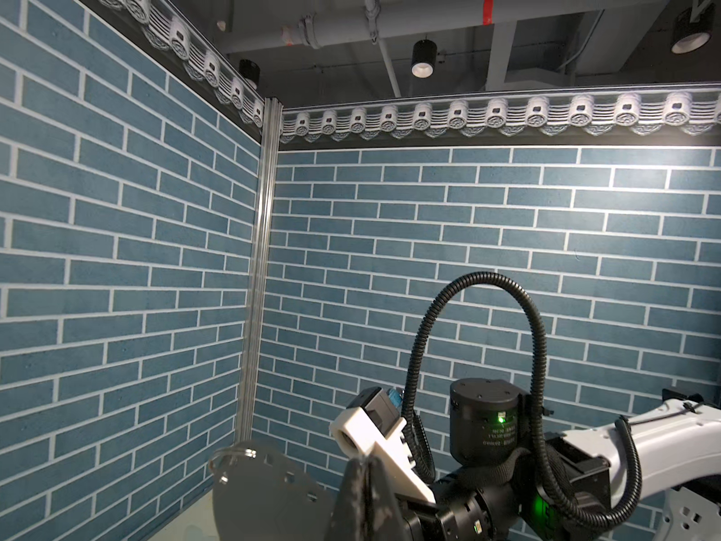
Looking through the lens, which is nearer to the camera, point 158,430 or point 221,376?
point 158,430

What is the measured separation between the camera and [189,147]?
627 millimetres

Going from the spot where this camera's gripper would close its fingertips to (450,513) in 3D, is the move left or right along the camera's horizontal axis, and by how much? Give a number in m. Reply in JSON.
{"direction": "right", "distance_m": 0.068}

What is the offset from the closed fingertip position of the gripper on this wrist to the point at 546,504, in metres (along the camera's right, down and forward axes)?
(0.153, 0.120, 0.143)

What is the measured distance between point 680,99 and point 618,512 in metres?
0.707

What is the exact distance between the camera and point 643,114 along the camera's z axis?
603 millimetres

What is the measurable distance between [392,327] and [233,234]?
45.0 centimetres

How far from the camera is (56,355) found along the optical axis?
1.438 ft

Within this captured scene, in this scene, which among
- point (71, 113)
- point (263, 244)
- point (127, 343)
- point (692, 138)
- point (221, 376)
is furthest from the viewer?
point (263, 244)

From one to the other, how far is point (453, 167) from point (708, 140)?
17.52 inches

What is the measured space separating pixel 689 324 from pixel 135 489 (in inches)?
43.28

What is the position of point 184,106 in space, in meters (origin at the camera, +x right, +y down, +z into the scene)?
(-0.339, -0.293, 0.612)

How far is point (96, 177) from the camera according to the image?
478mm

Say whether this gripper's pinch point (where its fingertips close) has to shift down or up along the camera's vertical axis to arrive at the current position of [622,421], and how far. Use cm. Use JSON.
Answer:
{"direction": "down", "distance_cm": 8.6}

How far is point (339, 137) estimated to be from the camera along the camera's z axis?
2.609ft

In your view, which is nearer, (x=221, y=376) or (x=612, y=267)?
(x=612, y=267)

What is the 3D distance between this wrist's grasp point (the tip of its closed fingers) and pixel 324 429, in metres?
0.770

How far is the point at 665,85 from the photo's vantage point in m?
0.596

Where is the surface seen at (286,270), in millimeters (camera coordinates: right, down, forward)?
(-202, 4, 831)

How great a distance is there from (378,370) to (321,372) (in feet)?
0.512

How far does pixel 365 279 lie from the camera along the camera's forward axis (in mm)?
757

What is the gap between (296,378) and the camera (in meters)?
0.808

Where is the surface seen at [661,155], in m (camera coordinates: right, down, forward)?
(0.571, -0.201, 0.590)

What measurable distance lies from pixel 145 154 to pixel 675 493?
888 millimetres

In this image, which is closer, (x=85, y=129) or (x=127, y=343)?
(x=85, y=129)

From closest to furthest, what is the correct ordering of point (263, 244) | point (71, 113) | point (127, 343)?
point (71, 113), point (127, 343), point (263, 244)

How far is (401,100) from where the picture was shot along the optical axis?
74.7cm
